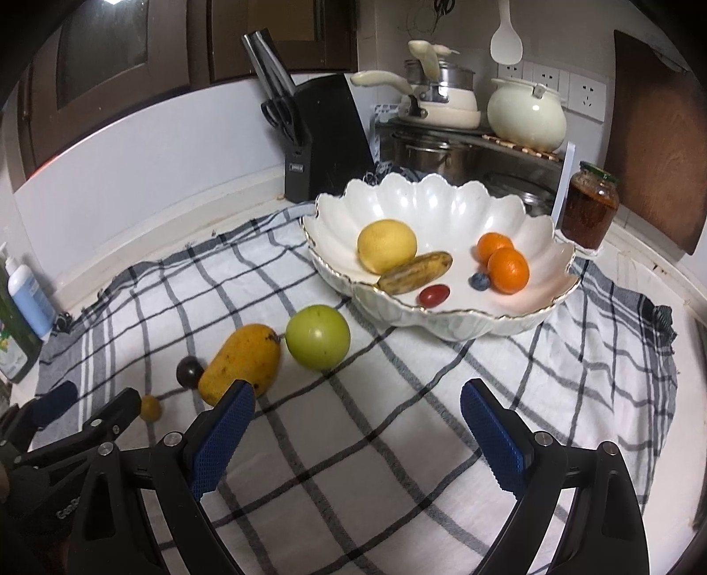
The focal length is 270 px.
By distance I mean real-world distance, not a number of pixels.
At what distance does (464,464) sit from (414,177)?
46.7 cm

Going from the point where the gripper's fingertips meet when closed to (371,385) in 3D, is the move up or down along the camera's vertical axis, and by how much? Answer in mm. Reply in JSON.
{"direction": "down", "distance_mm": 24}

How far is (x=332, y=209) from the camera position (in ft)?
0.99

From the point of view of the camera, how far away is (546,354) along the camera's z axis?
0.677 ft

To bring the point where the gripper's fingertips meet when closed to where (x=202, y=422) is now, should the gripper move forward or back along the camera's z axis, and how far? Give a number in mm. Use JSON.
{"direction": "back", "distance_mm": 55}

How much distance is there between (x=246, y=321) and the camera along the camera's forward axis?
25.0 cm

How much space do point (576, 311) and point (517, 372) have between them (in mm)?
133

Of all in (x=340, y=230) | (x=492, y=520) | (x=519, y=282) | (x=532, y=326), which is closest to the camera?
(x=492, y=520)

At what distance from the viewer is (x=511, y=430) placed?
70 mm

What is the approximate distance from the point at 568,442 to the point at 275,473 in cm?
21.6

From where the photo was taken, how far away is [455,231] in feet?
1.14

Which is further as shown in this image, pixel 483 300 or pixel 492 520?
pixel 483 300

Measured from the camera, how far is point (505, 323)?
169 millimetres

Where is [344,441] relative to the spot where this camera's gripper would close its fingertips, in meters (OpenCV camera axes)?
(-0.009, 0.055, 0.036)

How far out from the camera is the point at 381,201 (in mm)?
347

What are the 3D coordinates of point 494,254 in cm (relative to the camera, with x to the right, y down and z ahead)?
(13.9, -5.0, 24.9)

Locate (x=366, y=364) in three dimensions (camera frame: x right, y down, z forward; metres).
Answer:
(0.008, 0.048, 0.212)

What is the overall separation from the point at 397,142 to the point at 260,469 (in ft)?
1.86

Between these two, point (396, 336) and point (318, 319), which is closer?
point (318, 319)

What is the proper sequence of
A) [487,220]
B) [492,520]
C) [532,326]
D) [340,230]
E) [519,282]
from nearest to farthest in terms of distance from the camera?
1. [492,520]
2. [532,326]
3. [519,282]
4. [340,230]
5. [487,220]

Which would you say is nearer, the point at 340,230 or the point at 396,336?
the point at 396,336

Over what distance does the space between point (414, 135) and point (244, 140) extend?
1.045 feet

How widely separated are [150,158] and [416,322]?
1.515 ft

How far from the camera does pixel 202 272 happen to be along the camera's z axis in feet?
1.02

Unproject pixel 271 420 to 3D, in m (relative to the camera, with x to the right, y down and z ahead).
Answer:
(-0.062, 0.084, 0.177)

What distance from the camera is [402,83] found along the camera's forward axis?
0.35 m

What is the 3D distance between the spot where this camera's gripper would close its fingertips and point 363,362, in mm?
86
